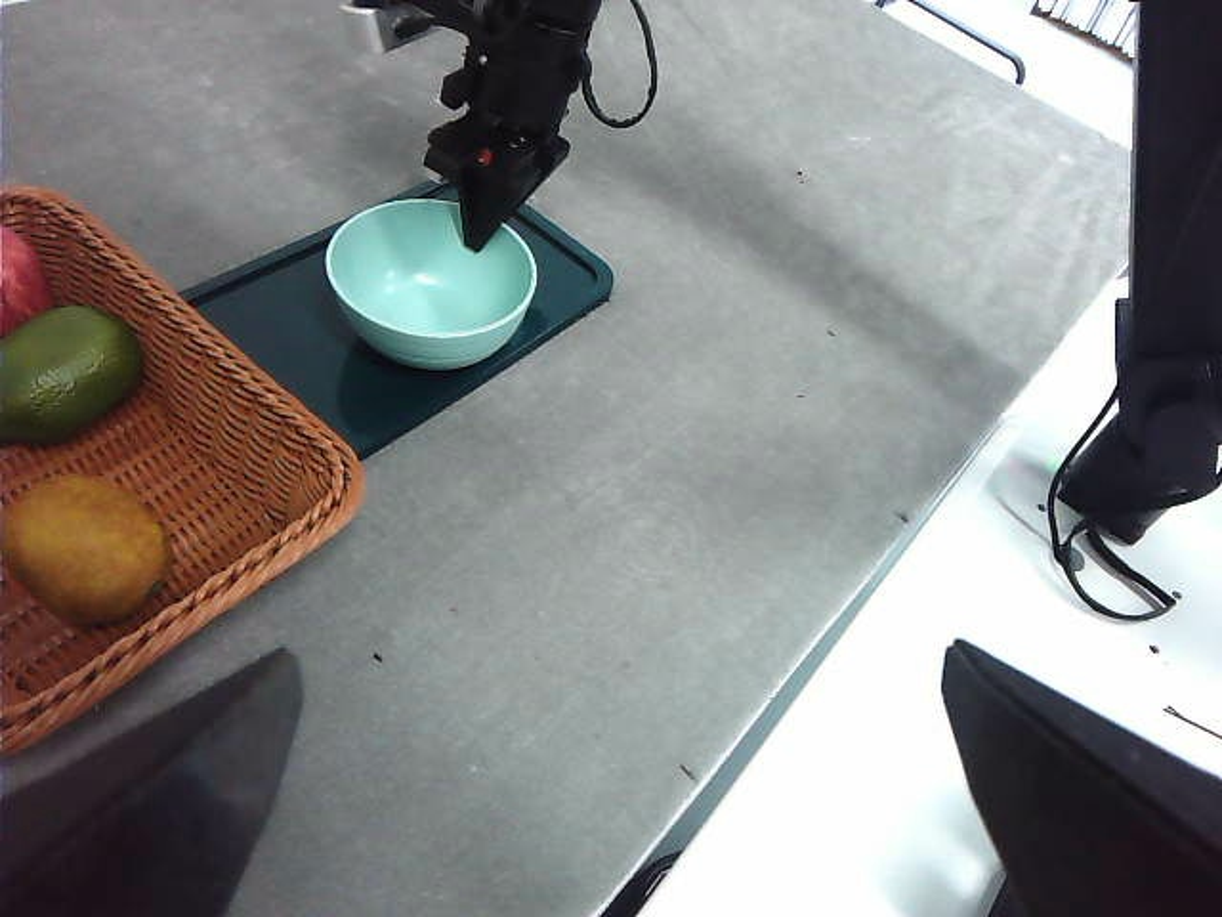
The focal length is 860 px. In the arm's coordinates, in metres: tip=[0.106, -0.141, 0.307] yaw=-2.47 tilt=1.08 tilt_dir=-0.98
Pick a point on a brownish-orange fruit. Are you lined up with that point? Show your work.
Brownish-orange fruit: pixel (81, 551)
Spot straight below the gripper: below the picture
Error right in the picture ≈ -0.202 m
Error up in the picture ≈ 0.154 m
Picture right, in the arm's axes = (cos(yaw), sin(yaw)) = (cos(-2.47), sin(-2.47)) = (-0.783, -0.622)
Picture up, in the arm's axes = (-sin(yaw), cos(yaw)) = (0.622, -0.783)
Move = error right × picture right + error up × picture up = -0.202 × (-0.783, -0.622) + 0.154 × (0.622, -0.783) = (0.254, 0.005) m
Target = tip + move = (0.106, -0.141) + (0.254, 0.005) = (0.360, -0.136) m
Distance to move = √(0.254² + 0.005²) = 0.254 m
Lined up (within 0.02 m)? 0.254 ≥ 0.02, so no
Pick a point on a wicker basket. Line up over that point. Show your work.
Wicker basket: pixel (249, 478)
Spot straight below the gripper: below the picture
Error right in the picture ≈ -0.159 m
Error up in the picture ≈ 0.226 m
Picture right, in the arm's axes = (cos(yaw), sin(yaw)) = (cos(-2.47), sin(-2.47)) = (-0.783, -0.622)
Picture up, in the arm's axes = (-sin(yaw), cos(yaw)) = (0.622, -0.783)
Move = error right × picture right + error up × picture up = -0.159 × (-0.783, -0.622) + 0.226 × (0.622, -0.783) = (0.265, -0.078) m
Target = tip + move = (0.106, -0.141) + (0.265, -0.078) = (0.371, -0.219) m
Distance to move = √(0.265² + (-0.078)²) = 0.276 m
Lined up before the move (within 0.02 m)? 0.276 ≥ 0.02, so no
